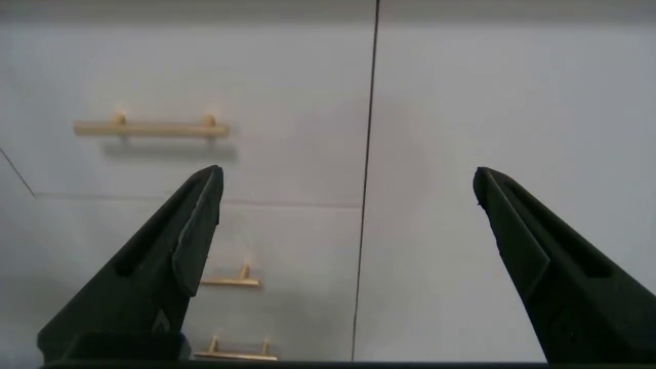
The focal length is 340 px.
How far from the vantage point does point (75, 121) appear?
1.066ft

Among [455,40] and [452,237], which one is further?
[452,237]

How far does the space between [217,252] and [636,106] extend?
1.516ft

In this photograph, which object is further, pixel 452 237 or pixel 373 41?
pixel 452 237

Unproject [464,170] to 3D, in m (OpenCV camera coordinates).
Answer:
(0.140, -0.014, 0.339)

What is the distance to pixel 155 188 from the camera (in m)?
0.374

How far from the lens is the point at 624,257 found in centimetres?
42.9

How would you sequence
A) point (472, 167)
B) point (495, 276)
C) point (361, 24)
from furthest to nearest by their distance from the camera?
1. point (495, 276)
2. point (472, 167)
3. point (361, 24)

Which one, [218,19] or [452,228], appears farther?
[452,228]

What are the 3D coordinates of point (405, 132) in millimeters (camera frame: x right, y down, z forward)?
(74, -48, 313)

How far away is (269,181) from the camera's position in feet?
1.180

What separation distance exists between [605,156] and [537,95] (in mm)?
109

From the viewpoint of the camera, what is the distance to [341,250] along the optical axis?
427 millimetres

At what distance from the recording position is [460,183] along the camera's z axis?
0.351 meters

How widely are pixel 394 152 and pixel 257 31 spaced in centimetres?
16.2

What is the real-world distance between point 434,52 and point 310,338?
0.505 meters

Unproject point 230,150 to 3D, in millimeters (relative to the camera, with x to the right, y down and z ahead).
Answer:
(-95, -34, 336)

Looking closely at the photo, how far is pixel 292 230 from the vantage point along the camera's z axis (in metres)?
0.406

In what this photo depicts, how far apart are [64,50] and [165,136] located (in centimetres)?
10.2

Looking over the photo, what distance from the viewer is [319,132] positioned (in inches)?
12.50

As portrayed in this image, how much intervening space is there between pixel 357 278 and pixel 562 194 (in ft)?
0.862

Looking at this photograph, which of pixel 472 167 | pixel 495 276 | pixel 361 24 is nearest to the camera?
pixel 361 24

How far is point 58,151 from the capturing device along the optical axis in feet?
1.147
